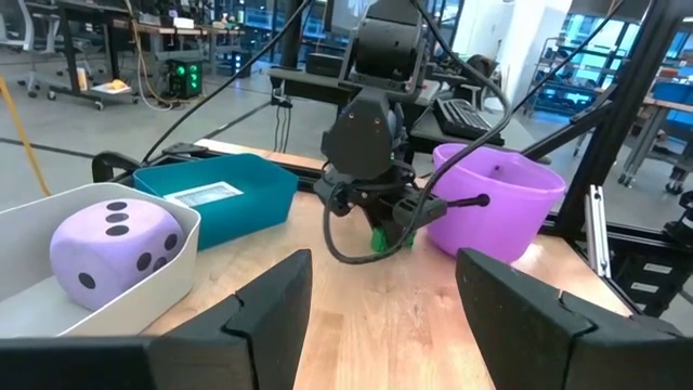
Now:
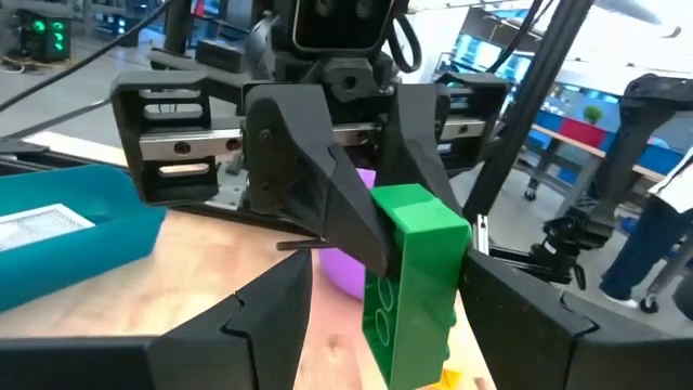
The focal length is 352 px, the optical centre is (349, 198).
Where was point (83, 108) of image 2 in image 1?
[214, 132]
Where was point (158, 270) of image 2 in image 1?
[294, 231]
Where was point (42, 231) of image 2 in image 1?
[216, 198]
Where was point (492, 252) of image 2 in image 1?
[612, 228]
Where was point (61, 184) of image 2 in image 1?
[223, 167]
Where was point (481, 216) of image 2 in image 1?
[594, 186]
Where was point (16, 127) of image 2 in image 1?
hidden
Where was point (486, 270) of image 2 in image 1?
on the gripper
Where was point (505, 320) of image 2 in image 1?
on the gripper
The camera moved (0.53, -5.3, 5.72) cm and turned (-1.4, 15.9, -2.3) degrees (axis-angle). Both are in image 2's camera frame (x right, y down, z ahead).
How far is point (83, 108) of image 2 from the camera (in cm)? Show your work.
Match in image 1: (214, 132)
Lens distortion: small
Corrected for the turn = (214, 132) rotated by (1.4, -15.9, 2.3) degrees = (87, 103)
Parallax in y = 103 − 108 = -5 px, too small to triangulate
Depth ≈ 285.8 cm
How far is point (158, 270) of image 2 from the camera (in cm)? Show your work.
Match in image 1: (294, 231)
Lens distortion: small
Corrected for the turn = (294, 231) rotated by (1.4, -15.9, 2.3) degrees = (185, 220)
Parallax in y = 220 − 270 = -50 px
Pixels from centre = 220 − 198 = 22 px
Depth = (focal length × move down − pixels from centre × move ahead) / parallax = (352 × (-5.3) − 22 × 5.72) / (-50) = (-1865.6 − 125.84) / (-50) = -1991.44 / (-50) = 39.8 cm
